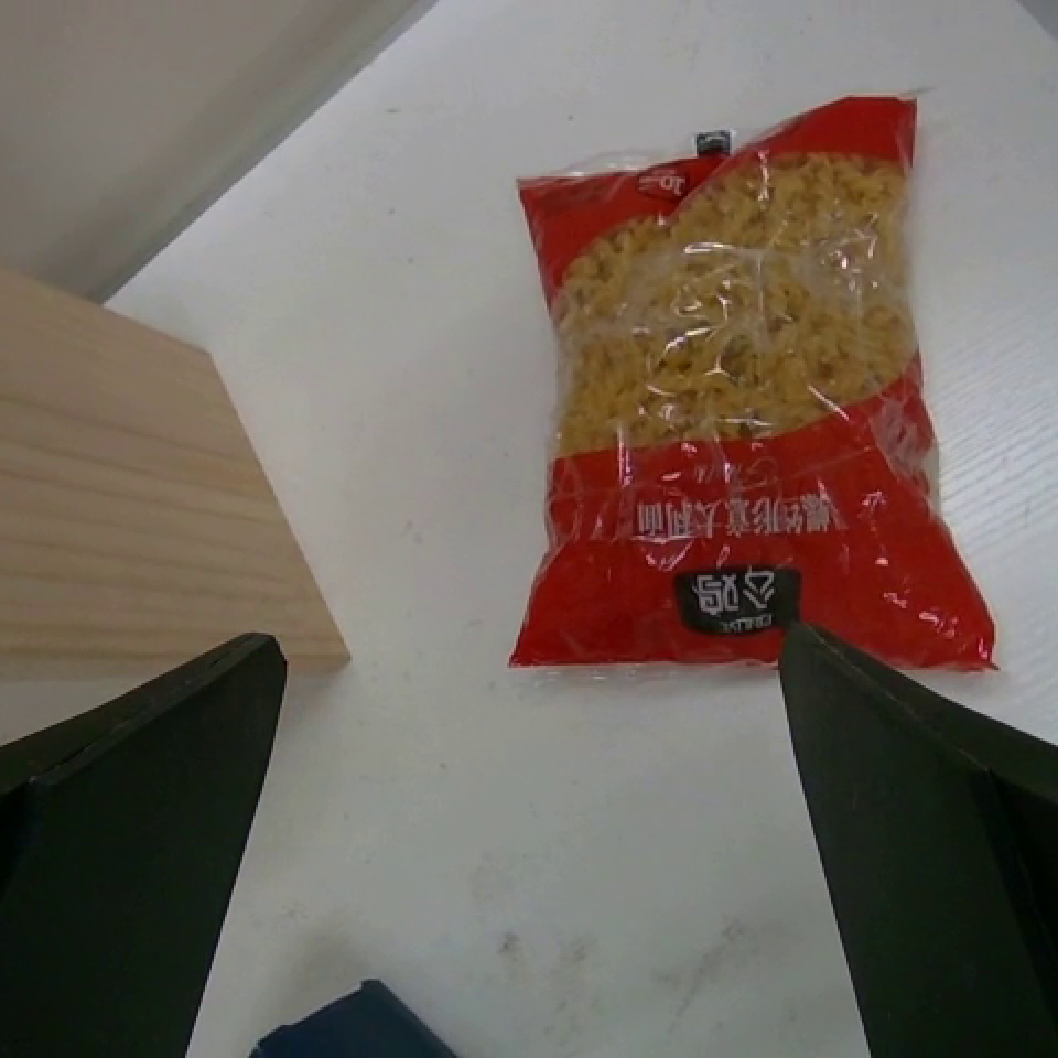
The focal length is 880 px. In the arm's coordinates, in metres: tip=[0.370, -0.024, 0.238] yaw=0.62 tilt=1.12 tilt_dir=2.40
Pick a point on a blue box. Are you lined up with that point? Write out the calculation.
Blue box: pixel (344, 1023)
Where the gripper would land if it went straight down: (772, 684)
Error right in the image: about -0.173 m
Error up in the image: about -0.132 m
Image right, in the arm's axes = (cos(yaw), sin(yaw)) = (cos(0.62), sin(0.62)) = (0.814, 0.581)
Image up, in the arm's axes = (-sin(yaw), cos(yaw)) = (-0.581, 0.814)
Move = error right * image right + error up * image up = -0.173 * (0.814, 0.581) + (-0.132) * (-0.581, 0.814) = (-0.064, -0.208) m
Target = tip + move = (0.370, -0.024) + (-0.064, -0.208) = (0.306, -0.232) m
Length of the move = sqrt((-0.064)^2 + (-0.208)^2) = 0.218 m
Lined up (within 0.02 m)? 0.218 >= 0.02, so no
